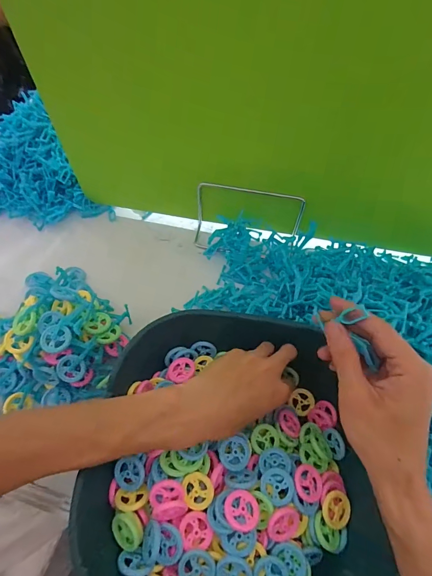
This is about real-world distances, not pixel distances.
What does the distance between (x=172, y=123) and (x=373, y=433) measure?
77.9cm

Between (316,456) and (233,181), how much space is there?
2.423 ft

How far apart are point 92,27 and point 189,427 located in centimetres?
73.2

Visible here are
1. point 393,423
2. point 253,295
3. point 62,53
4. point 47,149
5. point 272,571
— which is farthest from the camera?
point 62,53

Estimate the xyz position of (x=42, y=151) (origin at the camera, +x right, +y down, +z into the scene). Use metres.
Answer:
(-0.269, -0.211, 0.515)

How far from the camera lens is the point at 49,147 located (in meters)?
0.51

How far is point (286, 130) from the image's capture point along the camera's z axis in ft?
2.90

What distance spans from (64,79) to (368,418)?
719 mm

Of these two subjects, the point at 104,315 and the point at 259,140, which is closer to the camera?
the point at 104,315

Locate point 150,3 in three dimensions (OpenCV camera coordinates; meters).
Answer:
(-0.134, -0.581, 0.680)

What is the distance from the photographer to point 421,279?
0.43 m

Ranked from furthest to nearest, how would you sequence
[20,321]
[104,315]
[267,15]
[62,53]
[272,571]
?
[267,15], [62,53], [104,315], [20,321], [272,571]

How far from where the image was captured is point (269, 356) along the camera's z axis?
0.32 m

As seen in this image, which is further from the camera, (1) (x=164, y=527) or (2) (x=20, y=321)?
(2) (x=20, y=321)

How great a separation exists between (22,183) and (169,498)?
1.622ft

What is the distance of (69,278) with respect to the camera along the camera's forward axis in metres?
0.46

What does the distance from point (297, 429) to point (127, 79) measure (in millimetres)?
740

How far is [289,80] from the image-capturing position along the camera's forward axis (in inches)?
33.11

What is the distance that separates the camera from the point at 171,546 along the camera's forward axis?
10.81 inches

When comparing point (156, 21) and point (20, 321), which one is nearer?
point (20, 321)

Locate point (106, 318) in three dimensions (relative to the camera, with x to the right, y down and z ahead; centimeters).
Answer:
(-12.6, 3.5, 38.4)

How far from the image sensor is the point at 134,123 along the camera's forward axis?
2.449 feet

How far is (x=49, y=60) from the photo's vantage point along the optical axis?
58.2 cm
